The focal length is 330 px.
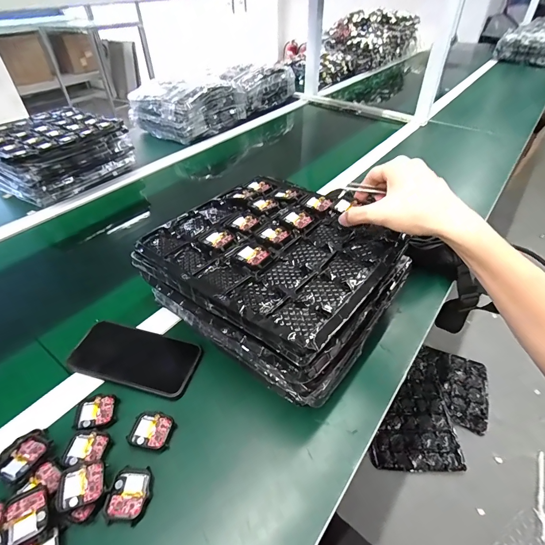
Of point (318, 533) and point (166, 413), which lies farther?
point (166, 413)

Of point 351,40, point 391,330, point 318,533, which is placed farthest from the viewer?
point 351,40

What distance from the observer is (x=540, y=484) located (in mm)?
945

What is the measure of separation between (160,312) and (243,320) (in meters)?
0.207

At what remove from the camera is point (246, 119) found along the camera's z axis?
1144 mm

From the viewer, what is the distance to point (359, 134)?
1.242 meters

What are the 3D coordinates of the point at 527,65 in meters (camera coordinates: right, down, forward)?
(1.330, -1.081, 1.730)

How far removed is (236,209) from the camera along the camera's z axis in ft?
1.661

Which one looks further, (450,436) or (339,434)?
(450,436)

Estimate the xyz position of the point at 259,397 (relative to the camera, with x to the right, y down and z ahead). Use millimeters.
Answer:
(-16, 152, 401)

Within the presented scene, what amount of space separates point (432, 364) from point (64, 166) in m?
1.301

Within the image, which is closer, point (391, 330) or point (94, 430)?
point (94, 430)

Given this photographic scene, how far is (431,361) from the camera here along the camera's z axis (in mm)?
1242

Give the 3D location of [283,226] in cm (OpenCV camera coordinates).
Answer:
(1.6, -6.4, 45.9)

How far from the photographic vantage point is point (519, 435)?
1029mm

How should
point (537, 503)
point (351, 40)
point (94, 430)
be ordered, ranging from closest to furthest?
1. point (94, 430)
2. point (537, 503)
3. point (351, 40)

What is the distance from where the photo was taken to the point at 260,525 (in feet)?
1.034

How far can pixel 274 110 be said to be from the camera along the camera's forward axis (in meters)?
1.261

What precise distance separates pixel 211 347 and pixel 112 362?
125 millimetres

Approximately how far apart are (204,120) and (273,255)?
2.497 feet

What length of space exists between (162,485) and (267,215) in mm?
348

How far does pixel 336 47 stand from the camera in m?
1.642

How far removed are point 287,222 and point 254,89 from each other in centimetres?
87.2
